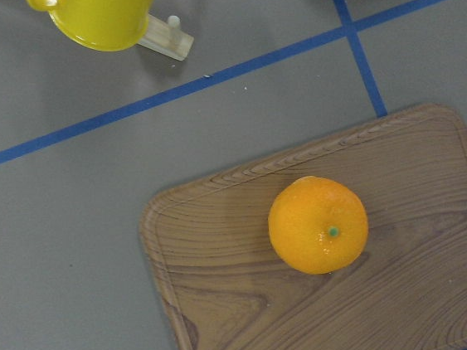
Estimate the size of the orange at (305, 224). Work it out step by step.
Real span ≈ 7.2 cm
Edges: (269, 224), (367, 224)
Apparent span = 367 - 269 = 98 px
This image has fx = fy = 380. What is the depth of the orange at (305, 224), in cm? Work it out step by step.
Distance from the camera = focal length × real span / apparent span = 380 × 7.2 / 98 = 27.9 cm
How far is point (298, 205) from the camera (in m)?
0.286
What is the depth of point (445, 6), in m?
0.353
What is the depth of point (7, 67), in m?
0.337
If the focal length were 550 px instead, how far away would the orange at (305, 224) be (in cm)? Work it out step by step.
Distance from the camera = focal length × real span / apparent span = 550 × 7.2 / 98 = 40.4 cm
